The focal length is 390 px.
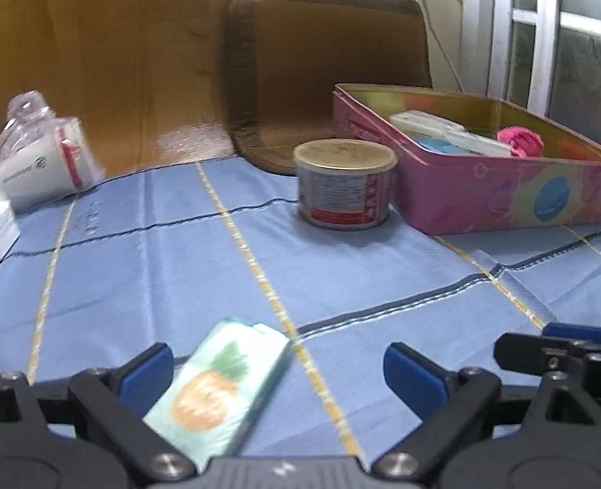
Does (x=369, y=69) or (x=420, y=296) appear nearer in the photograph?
(x=420, y=296)

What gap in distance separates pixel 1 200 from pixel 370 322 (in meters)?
0.329

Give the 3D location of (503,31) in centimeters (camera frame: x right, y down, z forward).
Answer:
(38.9, -40.5, 58.4)

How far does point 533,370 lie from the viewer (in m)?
0.135

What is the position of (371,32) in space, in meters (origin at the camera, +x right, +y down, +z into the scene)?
(0.111, -0.325, 0.526)

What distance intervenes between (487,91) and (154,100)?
2.021 feet

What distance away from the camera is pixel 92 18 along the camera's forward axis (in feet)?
1.235

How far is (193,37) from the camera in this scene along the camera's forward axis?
17.79 inches

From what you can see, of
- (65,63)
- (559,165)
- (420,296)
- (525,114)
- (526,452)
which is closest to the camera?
(526,452)

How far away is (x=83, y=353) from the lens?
188 millimetres

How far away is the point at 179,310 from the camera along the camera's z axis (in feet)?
0.736

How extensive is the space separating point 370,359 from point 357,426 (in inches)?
1.65

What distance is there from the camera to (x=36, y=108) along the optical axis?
364 mm

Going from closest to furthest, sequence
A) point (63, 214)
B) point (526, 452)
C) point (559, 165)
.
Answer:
point (526, 452)
point (559, 165)
point (63, 214)

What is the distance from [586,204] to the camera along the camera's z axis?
1.047 feet

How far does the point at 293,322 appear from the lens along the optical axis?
218mm

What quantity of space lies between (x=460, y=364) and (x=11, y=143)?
0.476 m

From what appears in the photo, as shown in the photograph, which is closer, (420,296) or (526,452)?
(526,452)

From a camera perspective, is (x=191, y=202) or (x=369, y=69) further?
(x=369, y=69)

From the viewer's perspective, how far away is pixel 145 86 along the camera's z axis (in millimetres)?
457

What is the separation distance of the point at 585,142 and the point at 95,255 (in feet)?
1.846

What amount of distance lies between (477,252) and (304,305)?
14.9 centimetres

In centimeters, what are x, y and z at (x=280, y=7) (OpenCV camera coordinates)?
(-2.4, -32.3, 45.9)
